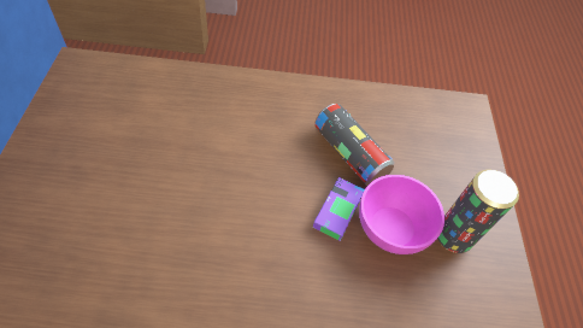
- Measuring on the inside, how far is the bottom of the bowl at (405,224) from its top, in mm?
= 48
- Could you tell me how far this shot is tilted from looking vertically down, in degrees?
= 35
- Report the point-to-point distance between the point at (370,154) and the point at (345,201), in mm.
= 76
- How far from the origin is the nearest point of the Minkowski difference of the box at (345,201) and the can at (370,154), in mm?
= 9
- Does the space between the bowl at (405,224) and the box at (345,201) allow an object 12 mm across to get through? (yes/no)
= no
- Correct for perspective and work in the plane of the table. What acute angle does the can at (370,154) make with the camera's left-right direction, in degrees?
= 56
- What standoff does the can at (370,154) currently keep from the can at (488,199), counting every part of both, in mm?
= 97
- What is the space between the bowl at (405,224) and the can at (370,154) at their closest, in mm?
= 11
